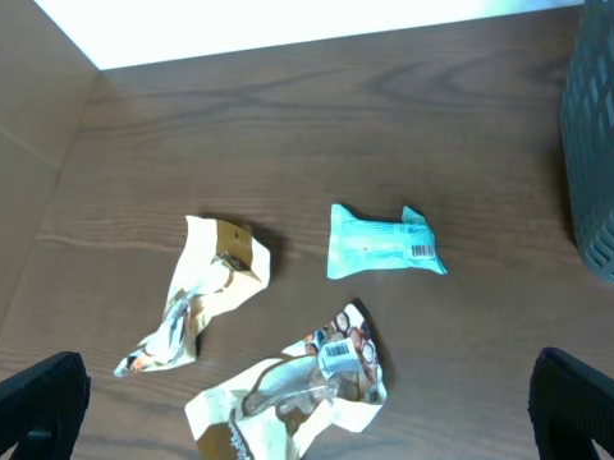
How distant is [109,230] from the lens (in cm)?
60.5

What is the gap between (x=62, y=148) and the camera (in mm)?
687

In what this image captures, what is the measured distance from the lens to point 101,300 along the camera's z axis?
0.560m

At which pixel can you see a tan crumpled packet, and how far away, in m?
(201,297), 0.473 m

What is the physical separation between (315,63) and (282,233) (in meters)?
0.275

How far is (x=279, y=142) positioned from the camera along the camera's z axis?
1.912 ft

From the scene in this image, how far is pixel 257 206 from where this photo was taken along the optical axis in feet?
1.810

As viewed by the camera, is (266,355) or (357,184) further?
(357,184)

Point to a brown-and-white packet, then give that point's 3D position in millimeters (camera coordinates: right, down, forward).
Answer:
[299, 399], at (-8, 174, 425)

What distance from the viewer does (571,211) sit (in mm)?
446

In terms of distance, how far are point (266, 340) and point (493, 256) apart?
0.865 feet

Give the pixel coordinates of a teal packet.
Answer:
(384, 243)

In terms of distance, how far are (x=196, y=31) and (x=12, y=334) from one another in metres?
0.544

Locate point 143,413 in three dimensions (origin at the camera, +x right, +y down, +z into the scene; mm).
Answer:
(-195, 219, 481)

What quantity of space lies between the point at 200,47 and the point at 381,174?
401 millimetres

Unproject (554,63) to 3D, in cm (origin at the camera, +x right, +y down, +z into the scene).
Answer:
(29.9, -20.3, 51.8)

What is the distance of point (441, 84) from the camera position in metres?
0.548

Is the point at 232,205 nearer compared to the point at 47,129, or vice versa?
the point at 232,205

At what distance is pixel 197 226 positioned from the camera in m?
0.523

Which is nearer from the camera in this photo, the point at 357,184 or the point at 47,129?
the point at 357,184
